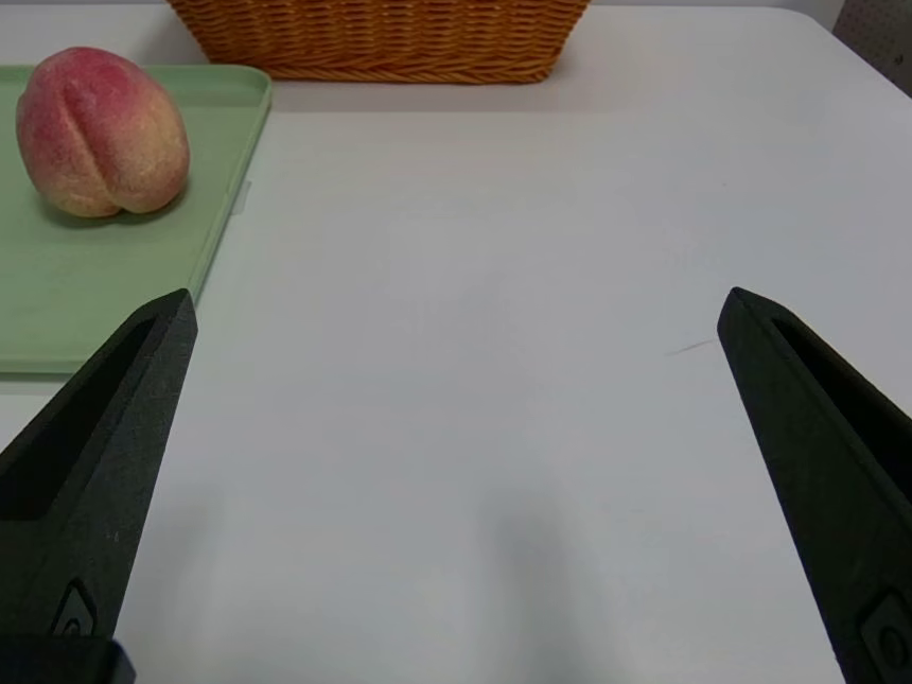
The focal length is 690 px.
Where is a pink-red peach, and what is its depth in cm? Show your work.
Location: (101, 130)
Opposite edges: (93, 48), (110, 216)
Span in pixels = √((110 − 93)² + (216 − 48)²) = 169 px
True span ≈ 7.2 cm
Distance from the camera = focal length × true span / span in pixels = 690 × 7.2 / 169 = 29.4 cm
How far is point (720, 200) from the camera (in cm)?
34.8
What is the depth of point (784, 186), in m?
0.358
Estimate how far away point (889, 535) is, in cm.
7.2
